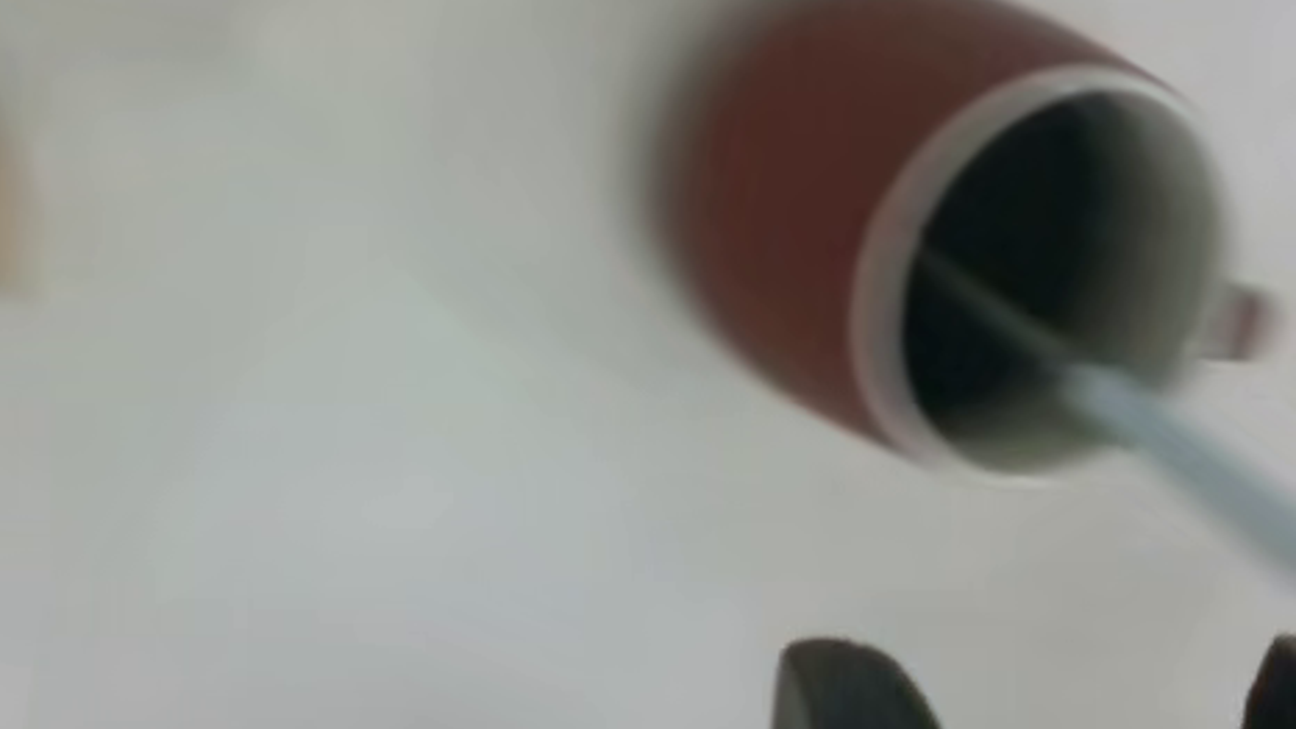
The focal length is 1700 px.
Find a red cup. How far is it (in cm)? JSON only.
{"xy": [896, 115], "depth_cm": 32.2}
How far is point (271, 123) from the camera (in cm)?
35.4
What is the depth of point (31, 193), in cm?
34.4
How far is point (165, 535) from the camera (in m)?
0.39
